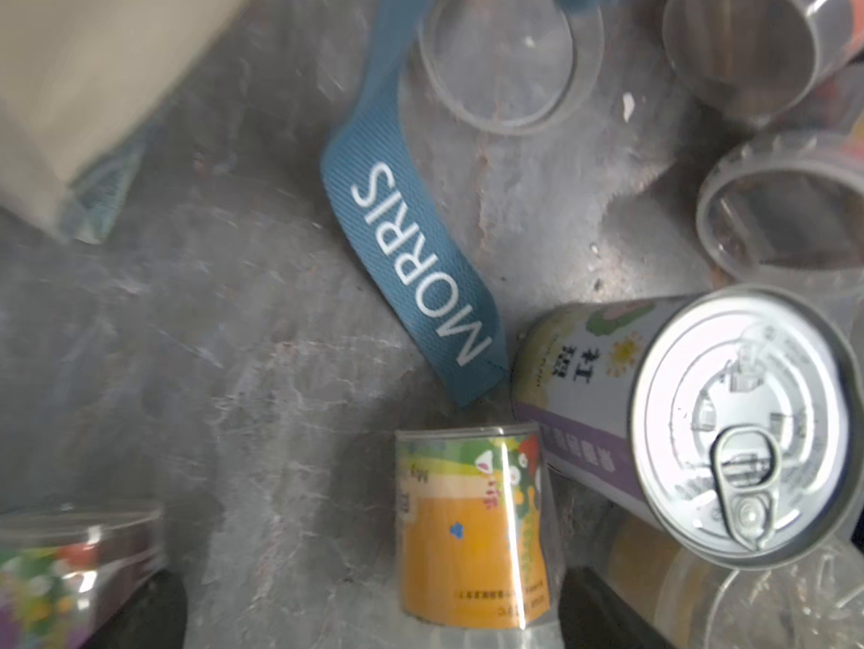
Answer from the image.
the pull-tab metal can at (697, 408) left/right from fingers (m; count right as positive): +0.09
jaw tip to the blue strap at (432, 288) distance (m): 0.13
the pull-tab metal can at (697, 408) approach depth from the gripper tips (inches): 2
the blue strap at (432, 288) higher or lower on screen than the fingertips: higher
